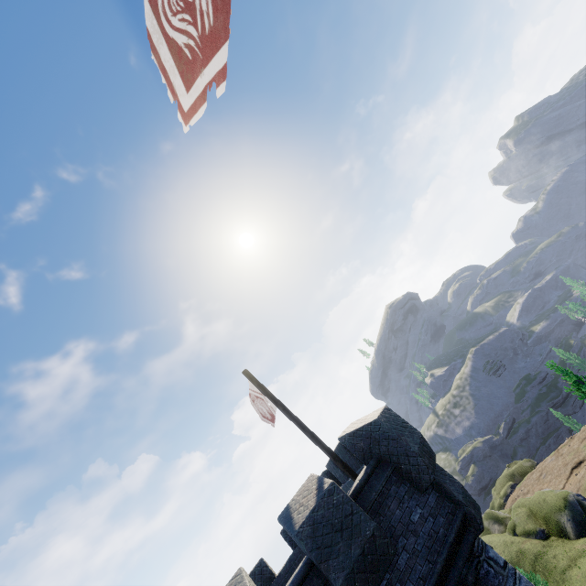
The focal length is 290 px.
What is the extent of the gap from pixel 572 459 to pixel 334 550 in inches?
2591

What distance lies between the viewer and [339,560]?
19.3 feet

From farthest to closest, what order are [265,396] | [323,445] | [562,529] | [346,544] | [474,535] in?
[562,529] → [265,396] → [323,445] → [474,535] → [346,544]

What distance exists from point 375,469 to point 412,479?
87cm

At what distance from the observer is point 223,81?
2.76 m

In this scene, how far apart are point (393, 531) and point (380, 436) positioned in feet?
6.38

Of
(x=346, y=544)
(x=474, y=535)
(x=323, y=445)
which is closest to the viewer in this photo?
(x=346, y=544)

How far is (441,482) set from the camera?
23.6 ft

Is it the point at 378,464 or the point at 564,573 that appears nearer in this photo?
the point at 378,464

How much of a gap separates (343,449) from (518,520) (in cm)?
4322

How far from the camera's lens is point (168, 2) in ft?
9.32

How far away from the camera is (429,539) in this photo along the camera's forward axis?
6555 millimetres

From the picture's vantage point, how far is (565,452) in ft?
168

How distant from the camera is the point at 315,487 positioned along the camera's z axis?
7113 millimetres

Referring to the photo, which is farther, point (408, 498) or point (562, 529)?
point (562, 529)

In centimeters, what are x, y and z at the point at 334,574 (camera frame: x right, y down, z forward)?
(82, 553, 575)

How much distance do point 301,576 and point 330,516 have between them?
4.14 feet

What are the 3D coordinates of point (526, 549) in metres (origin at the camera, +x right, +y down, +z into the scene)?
(26.12, 28.79, 32.84)

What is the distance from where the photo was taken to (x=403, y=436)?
24.8 ft

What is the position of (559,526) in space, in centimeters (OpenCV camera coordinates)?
(2859, 2506, 3139)

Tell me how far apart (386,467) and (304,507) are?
229 cm

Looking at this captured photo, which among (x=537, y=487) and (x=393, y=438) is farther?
(x=537, y=487)

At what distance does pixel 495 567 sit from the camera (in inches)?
262
